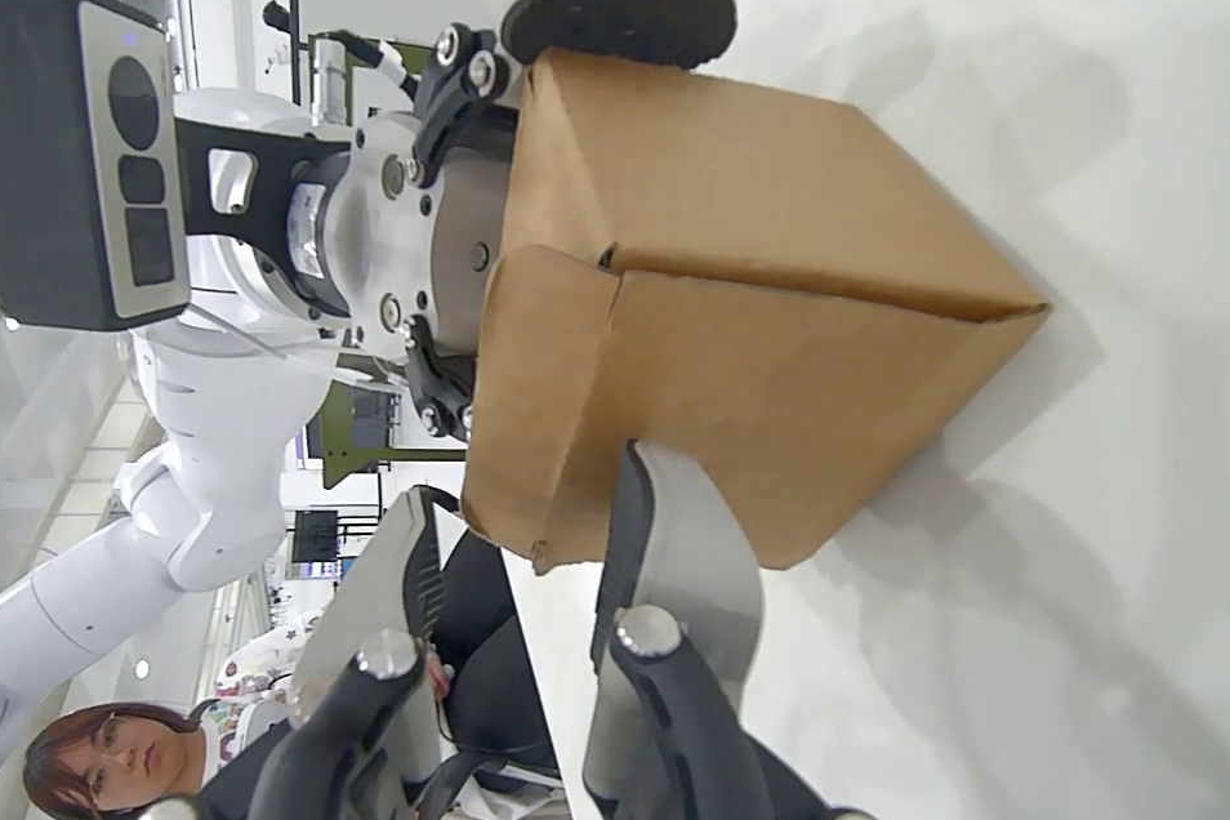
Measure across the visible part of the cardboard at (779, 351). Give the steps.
Actual size ≈ 9.5 cm
Edges: (487, 298), (978, 387)
Size in the image = √((978 − 487)² + (387 − 298)²) = 499 px
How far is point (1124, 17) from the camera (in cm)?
8.8
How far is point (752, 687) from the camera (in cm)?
20.2
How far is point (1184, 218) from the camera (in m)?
0.084
